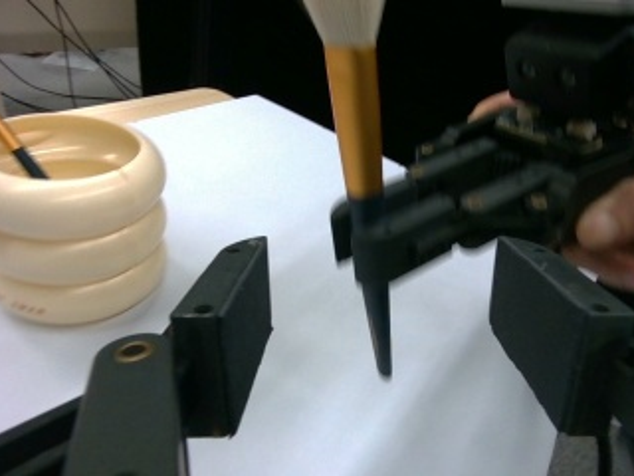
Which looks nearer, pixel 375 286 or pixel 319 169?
pixel 375 286

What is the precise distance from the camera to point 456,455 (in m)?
0.229

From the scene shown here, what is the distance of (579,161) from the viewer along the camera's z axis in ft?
0.500

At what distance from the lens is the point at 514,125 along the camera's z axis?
0.603 ft

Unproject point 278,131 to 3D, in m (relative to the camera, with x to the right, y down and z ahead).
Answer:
(-0.047, -0.132, 0.538)

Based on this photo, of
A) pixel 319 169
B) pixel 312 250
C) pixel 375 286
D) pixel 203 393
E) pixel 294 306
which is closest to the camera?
pixel 203 393

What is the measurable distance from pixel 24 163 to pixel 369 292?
21.2 centimetres

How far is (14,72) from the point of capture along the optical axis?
1368mm

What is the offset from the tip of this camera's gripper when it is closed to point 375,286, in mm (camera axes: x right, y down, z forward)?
(2, 11, 39)

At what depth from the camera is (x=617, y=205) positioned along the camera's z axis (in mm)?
156

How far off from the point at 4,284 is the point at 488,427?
288mm

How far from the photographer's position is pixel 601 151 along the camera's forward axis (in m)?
0.154

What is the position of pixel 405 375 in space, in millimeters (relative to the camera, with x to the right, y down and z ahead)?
(56, 87, 267)

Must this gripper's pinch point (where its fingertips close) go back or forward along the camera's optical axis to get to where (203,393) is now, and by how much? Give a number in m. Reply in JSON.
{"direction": "back", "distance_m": 0.039}

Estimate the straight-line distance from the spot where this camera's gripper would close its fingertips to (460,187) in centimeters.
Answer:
8.6

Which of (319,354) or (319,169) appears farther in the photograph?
(319,169)

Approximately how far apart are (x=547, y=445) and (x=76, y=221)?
0.282m

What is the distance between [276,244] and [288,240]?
1.2 centimetres

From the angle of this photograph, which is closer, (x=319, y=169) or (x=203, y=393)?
(x=203, y=393)

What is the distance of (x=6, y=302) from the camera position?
259 mm

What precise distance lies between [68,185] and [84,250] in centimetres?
3.6

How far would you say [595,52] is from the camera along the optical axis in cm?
15.4

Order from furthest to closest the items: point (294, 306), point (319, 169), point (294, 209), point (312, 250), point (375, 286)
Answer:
point (319, 169) → point (294, 209) → point (312, 250) → point (294, 306) → point (375, 286)

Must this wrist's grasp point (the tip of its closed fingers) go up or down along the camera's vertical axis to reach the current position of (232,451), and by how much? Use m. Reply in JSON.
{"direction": "down", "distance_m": 0.101}

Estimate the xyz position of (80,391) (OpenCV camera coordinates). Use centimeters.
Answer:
(-12.6, 8.2, 23.7)

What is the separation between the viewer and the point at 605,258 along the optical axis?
18.4 centimetres

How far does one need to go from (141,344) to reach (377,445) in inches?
7.71
